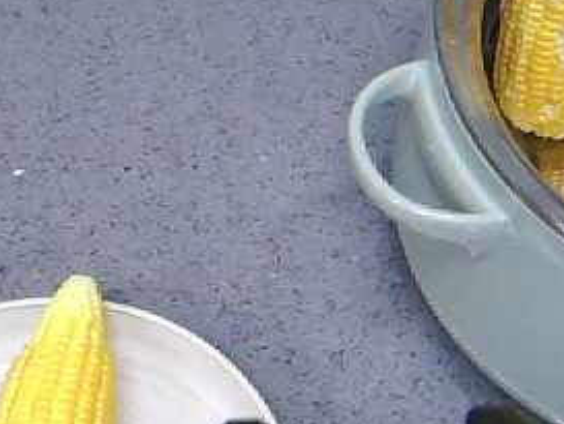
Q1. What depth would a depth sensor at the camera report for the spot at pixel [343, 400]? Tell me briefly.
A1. I'd estimate 415 millimetres.

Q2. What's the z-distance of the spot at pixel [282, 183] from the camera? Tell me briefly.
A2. 475 millimetres, roughly.

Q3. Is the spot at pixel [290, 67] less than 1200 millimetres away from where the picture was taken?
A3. Yep.

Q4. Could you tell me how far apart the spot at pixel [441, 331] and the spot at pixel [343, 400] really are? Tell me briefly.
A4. About 53 millimetres.

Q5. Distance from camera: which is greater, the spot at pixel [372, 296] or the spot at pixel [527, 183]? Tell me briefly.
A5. The spot at pixel [372, 296] is the farther one.

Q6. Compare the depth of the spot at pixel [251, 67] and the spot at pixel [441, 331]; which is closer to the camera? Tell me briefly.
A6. The spot at pixel [441, 331] sits closer.

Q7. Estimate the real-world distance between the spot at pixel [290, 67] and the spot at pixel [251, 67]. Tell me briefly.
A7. Close to 20 millimetres.

